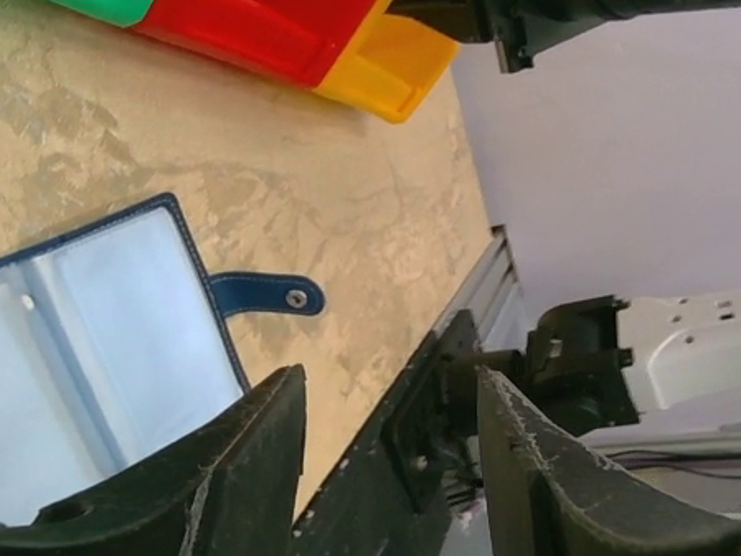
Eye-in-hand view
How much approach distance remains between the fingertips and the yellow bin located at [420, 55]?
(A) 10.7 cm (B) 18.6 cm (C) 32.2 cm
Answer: (C)
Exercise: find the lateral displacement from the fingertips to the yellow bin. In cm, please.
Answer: 0.7 cm to the right.
